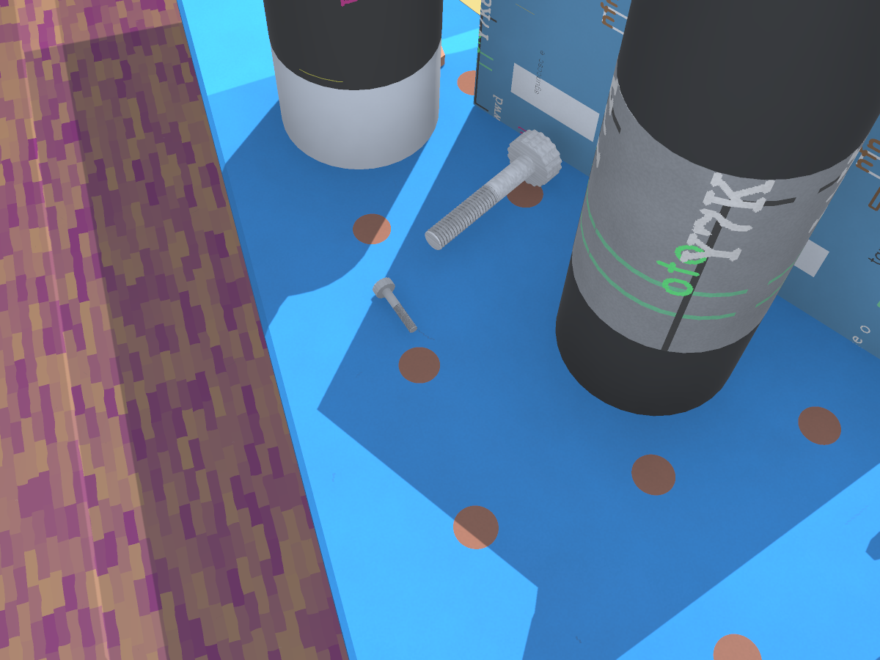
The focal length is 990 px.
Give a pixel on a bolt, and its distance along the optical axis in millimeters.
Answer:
[524, 165], 349 millimeters

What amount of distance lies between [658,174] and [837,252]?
10.8 cm

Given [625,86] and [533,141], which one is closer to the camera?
[625,86]

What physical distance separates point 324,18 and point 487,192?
0.264ft

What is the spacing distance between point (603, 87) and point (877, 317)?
114 mm

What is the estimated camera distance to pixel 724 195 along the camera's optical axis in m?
0.222

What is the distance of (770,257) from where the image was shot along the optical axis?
24.4cm

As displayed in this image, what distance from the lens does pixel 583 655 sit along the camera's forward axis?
0.275 meters

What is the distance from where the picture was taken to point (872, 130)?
0.881 feet

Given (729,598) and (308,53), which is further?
(308,53)

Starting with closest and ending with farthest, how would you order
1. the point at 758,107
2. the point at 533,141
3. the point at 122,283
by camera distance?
1. the point at 758,107
2. the point at 533,141
3. the point at 122,283

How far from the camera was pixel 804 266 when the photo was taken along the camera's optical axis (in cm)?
32.0

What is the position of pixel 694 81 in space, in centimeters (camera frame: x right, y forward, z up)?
(5.2, 20.1, 5.1)

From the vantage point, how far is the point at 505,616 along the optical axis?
11.02 inches

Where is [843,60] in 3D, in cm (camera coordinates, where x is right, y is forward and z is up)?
(7.8, 19.1, 5.2)

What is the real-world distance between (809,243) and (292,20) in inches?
6.97

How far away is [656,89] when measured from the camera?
21.2cm

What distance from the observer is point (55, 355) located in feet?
3.909
